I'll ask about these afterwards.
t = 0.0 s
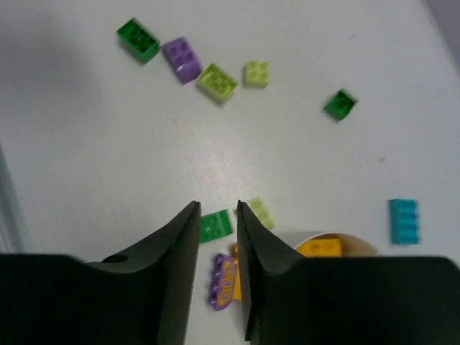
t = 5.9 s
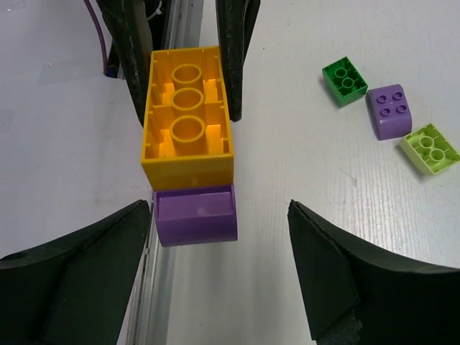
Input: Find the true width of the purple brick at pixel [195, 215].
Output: 2.2 cm.
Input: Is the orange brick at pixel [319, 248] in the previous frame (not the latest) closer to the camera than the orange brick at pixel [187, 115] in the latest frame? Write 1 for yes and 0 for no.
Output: 0
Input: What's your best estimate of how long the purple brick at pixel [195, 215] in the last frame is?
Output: 3.1 cm.
